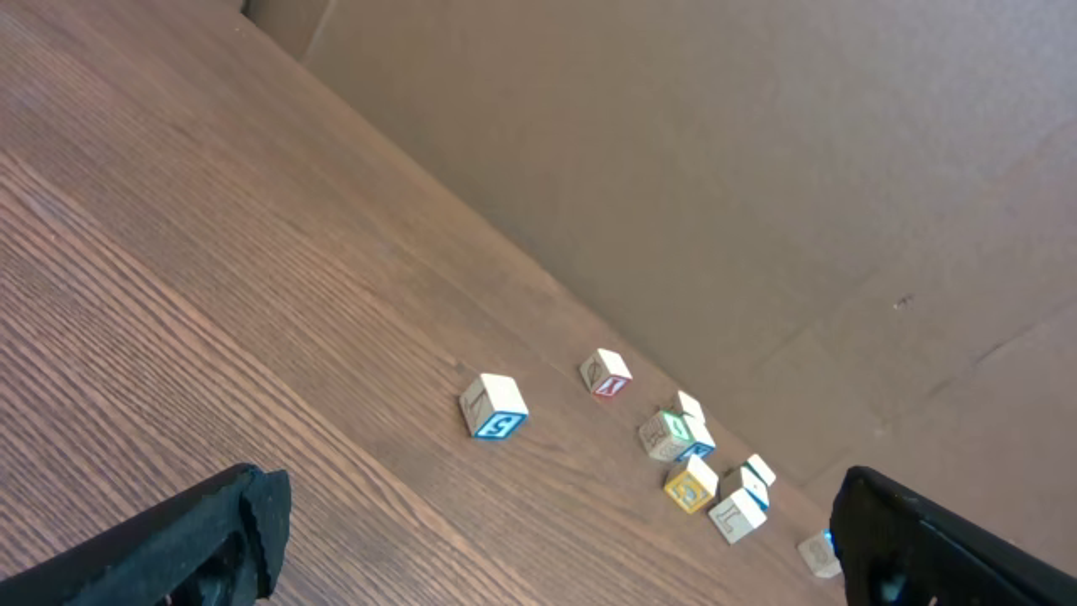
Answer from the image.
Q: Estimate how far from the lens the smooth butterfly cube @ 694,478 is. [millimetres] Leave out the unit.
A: 445
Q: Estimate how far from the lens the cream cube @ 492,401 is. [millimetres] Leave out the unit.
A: 347
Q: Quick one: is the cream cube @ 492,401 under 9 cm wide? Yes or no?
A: Yes.
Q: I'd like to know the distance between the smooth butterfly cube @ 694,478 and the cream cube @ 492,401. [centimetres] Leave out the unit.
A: 20.1
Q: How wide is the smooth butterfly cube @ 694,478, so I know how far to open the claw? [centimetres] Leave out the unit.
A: 3.7
